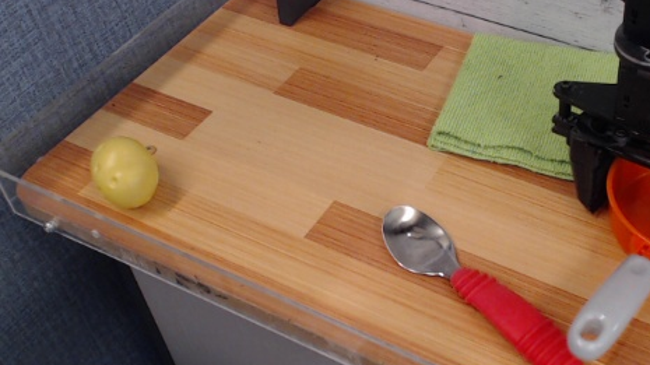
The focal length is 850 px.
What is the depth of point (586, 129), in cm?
42.6
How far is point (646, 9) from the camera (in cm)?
35.9
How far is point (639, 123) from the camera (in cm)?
39.9
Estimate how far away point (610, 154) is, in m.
0.43
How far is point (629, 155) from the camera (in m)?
0.42
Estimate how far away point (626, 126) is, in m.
0.40
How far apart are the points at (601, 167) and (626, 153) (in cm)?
2.2
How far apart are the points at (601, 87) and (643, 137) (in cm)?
4.1
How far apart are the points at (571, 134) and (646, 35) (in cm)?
8.5
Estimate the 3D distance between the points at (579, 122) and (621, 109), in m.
0.03
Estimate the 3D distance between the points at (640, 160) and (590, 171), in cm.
2.6
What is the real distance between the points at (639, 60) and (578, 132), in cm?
6.8
